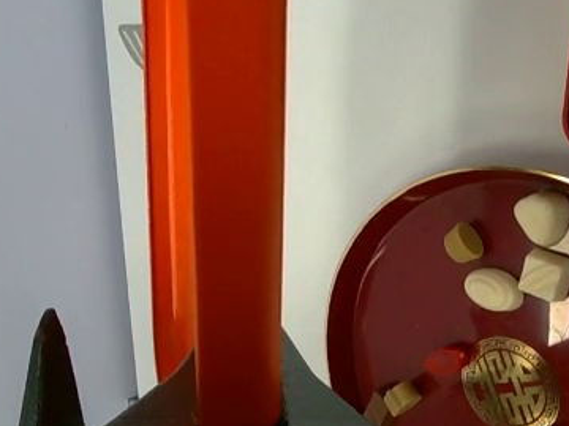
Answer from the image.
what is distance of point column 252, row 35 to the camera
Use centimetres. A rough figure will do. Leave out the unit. 7
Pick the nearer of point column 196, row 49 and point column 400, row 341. point column 196, row 49
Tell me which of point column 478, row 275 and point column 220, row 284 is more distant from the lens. point column 478, row 275
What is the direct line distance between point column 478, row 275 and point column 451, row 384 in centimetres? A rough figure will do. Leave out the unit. 9
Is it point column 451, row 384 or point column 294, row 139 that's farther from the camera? point column 294, row 139
